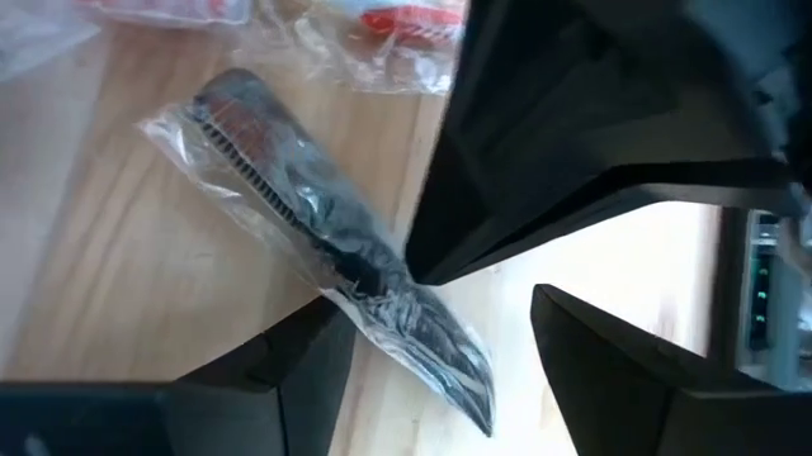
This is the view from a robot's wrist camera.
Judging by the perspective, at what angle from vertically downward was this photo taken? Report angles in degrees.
approx. 39°
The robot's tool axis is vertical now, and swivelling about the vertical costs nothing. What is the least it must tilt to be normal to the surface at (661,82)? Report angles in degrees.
approx. 67°
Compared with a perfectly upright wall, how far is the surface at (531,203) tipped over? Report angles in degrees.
approx. 31°
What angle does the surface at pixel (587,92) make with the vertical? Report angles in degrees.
approx. 15°
